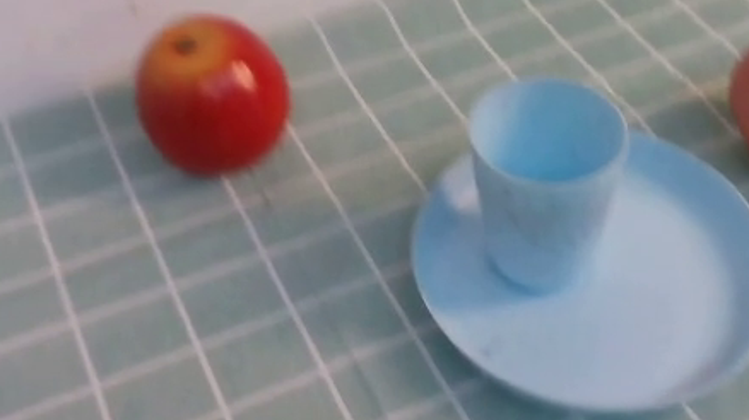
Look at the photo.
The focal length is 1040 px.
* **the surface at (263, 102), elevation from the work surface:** 43 millimetres.
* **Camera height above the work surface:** 420 millimetres.
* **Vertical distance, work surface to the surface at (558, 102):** 76 millimetres.
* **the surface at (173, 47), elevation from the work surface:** 72 millimetres.
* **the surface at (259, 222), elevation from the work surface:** 0 millimetres.
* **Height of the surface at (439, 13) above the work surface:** 0 millimetres.
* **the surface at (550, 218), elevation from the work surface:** 66 millimetres.
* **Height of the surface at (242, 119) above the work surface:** 41 millimetres.
